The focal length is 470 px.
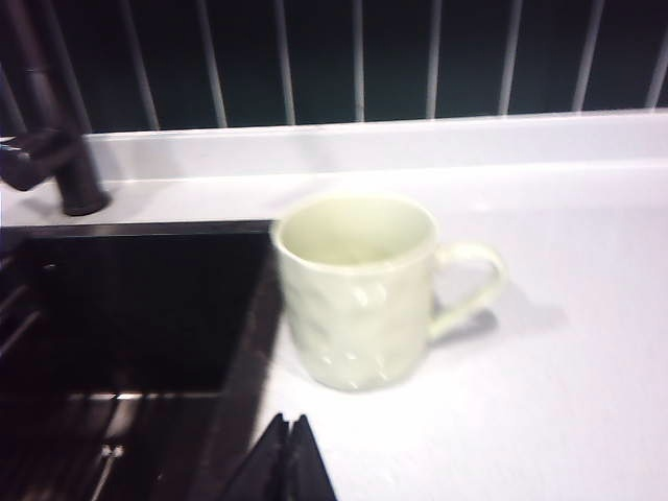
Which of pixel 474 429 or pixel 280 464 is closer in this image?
pixel 280 464

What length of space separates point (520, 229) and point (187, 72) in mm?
374

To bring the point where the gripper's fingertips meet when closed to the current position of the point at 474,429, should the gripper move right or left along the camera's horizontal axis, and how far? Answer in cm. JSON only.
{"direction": "right", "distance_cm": 8.0}

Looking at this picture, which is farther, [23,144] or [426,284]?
[23,144]

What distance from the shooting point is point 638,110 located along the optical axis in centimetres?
51.3

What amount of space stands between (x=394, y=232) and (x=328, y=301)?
2.93 inches

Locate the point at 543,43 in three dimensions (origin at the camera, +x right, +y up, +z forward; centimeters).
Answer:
(20.5, 20.8, 48.2)

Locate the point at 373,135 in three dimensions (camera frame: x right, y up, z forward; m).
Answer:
(0.037, 0.125, 0.523)

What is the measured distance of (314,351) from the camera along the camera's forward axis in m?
0.270

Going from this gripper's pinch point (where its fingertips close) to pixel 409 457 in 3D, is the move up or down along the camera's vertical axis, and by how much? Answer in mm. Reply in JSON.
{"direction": "down", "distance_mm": 69}

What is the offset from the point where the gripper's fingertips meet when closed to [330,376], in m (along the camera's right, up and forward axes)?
(0.003, -0.037, 0.180)

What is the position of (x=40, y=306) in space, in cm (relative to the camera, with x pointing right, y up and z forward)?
(-29.5, -5.6, 46.9)

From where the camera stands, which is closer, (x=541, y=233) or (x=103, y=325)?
(x=541, y=233)

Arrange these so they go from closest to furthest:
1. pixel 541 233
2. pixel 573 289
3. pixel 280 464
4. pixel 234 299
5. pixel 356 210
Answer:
pixel 280 464, pixel 356 210, pixel 573 289, pixel 541 233, pixel 234 299

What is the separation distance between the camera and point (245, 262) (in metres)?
0.448

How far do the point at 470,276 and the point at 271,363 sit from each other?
167 millimetres

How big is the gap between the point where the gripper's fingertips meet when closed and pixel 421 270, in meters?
0.154

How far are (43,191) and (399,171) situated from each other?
0.406 m

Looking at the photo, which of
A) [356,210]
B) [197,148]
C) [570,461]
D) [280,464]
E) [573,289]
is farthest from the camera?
[197,148]

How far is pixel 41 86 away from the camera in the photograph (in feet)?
1.434

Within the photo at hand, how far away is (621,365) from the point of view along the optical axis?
0.927ft

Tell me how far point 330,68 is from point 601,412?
400 mm

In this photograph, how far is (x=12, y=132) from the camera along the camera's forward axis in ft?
1.765

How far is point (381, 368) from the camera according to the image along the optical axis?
0.268 m

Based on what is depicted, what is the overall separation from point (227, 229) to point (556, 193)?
12.88 inches

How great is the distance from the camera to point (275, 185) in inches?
21.03

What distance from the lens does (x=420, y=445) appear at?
0.812 ft
